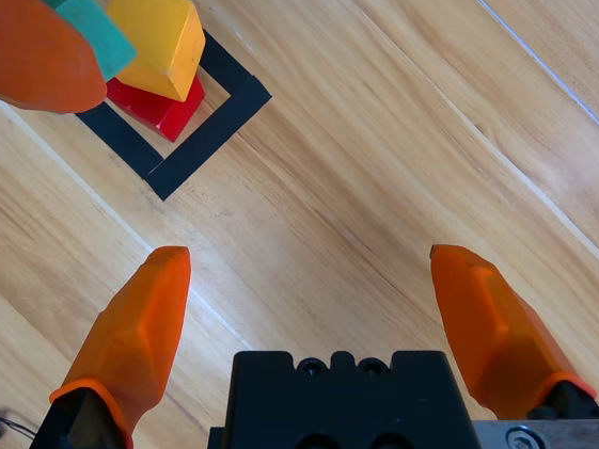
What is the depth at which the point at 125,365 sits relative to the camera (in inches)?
3.76

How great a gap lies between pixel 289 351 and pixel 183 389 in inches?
2.98

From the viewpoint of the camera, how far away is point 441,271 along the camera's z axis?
5.51 inches

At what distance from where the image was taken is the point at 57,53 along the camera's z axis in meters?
0.12

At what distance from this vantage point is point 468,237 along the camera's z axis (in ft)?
0.95

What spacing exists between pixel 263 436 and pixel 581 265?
0.31 meters

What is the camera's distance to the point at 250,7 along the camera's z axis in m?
0.29

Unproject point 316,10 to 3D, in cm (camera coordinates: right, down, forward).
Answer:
(1.2, -14.8, 29.3)

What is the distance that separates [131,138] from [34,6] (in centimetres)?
17.9

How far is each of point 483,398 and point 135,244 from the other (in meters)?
0.23

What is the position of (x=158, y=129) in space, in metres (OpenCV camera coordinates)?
(-0.083, -0.056, 0.248)

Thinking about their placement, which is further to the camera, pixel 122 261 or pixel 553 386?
pixel 122 261

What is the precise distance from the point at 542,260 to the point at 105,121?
31.7 centimetres

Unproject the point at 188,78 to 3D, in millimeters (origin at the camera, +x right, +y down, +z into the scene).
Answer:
(-62, -81, 234)

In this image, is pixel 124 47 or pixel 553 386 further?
pixel 124 47

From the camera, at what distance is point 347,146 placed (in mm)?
289

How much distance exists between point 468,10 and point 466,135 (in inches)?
3.54

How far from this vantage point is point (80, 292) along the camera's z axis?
274mm

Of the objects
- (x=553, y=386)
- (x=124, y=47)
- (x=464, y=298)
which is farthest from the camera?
(x=124, y=47)

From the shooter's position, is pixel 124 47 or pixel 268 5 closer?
pixel 124 47

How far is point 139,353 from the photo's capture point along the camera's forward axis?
0.10 meters

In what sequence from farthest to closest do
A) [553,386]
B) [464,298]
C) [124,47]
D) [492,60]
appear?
[492,60], [124,47], [464,298], [553,386]

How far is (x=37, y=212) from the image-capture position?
274mm
